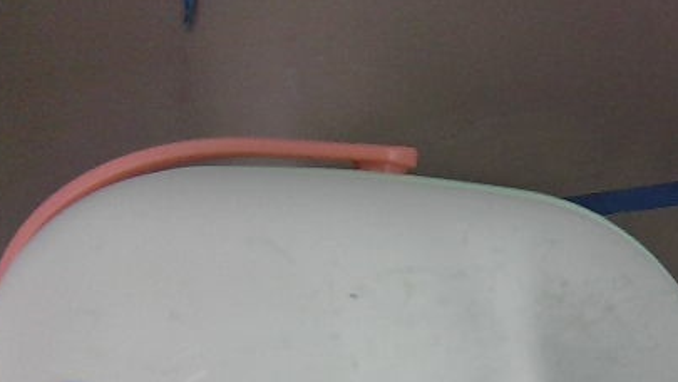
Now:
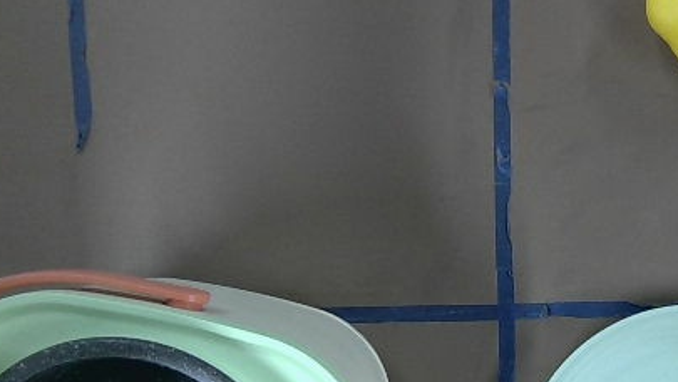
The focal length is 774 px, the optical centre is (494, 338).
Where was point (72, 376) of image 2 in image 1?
hidden
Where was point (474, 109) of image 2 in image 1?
out of view
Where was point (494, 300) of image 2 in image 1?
out of view
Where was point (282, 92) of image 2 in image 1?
out of view
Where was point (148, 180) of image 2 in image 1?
[279, 54]
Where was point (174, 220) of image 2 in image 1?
[319, 105]
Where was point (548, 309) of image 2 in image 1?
out of view
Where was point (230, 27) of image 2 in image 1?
out of view
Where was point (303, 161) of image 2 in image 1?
out of view
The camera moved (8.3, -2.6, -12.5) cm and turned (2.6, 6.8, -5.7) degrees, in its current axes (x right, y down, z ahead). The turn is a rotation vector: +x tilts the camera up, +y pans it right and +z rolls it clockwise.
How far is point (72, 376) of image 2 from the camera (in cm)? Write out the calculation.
Same point in image 1: hidden, so can't triangulate
Depth by eye ≈ 35.3 cm
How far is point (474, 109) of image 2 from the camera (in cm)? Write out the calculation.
Same point in image 1: out of view, so can't triangulate
Depth by eye ≈ 45.6 cm
